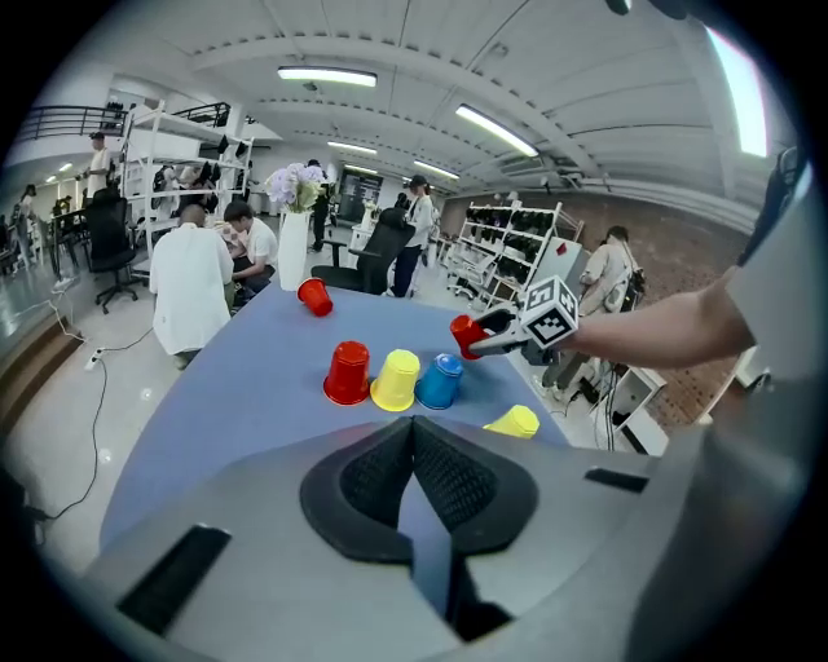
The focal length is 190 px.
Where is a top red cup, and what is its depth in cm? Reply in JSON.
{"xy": [467, 331], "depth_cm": 37.0}
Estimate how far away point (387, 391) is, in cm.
28.1
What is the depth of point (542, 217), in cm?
237.1
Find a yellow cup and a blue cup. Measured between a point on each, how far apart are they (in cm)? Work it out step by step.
Yellow cup: pixel (392, 389), depth ≈ 27.8 cm
Blue cup: pixel (435, 392), depth ≈ 30.5 cm
Offset in the image plane ≈ 6.8 cm
Depth offset = 30.5 - 27.8 = 2.7 cm
Straight-line distance = √(offset in the image plane² + depth offset²) = √(6.8² + 2.7²) = 7.3 cm
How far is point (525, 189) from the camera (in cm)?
331.0
